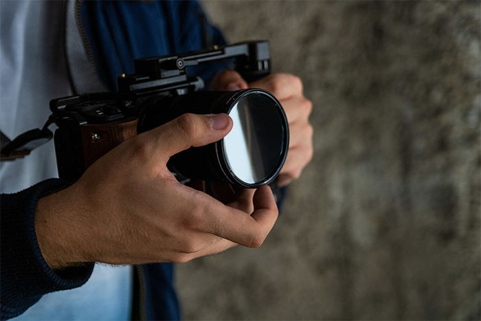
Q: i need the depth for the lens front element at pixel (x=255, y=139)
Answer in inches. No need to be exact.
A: 22 inches
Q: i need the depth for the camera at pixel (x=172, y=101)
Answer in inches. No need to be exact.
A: 23 inches
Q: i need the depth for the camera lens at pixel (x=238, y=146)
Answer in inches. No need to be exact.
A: 22 inches
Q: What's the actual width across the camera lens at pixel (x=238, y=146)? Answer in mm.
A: 67 millimeters
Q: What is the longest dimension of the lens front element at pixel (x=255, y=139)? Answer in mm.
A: 71 millimeters
